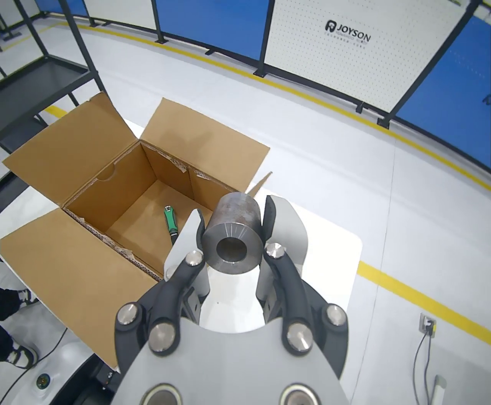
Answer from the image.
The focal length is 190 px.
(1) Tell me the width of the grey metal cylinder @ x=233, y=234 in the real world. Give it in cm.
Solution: 3 cm.
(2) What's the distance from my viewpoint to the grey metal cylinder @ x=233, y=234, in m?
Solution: 0.11 m.
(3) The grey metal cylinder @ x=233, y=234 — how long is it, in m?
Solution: 0.05 m.
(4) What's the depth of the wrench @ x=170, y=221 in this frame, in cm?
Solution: 51 cm.
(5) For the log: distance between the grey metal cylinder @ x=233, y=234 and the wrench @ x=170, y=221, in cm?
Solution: 44 cm.
